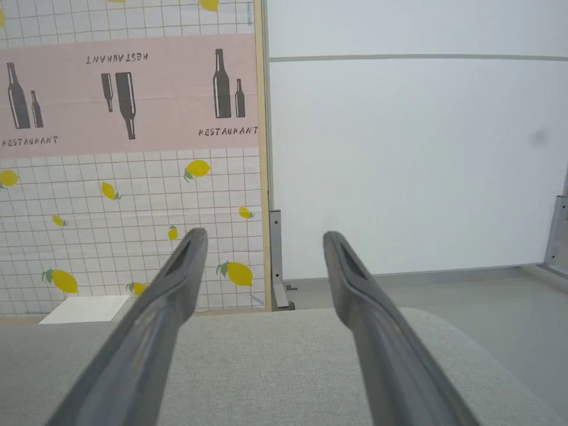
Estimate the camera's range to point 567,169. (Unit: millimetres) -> 1159
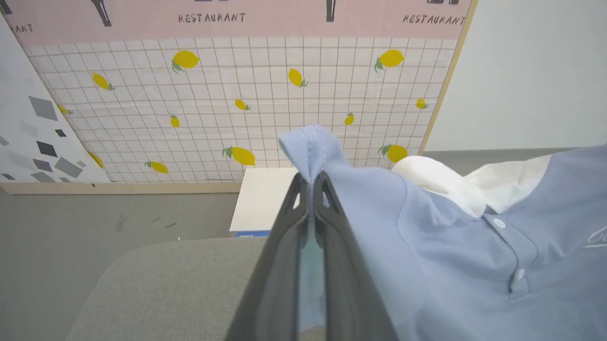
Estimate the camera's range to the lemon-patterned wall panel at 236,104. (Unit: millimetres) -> 739
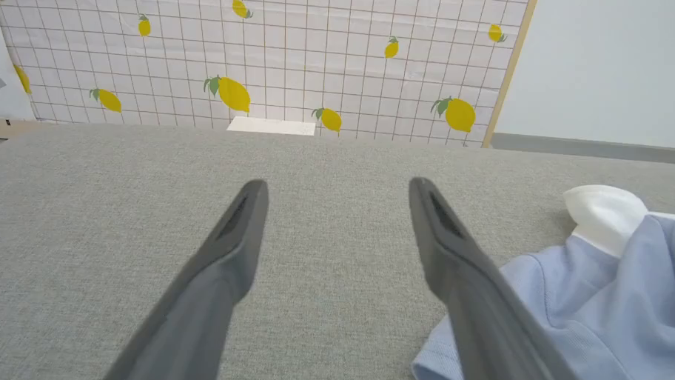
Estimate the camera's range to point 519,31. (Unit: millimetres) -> 810
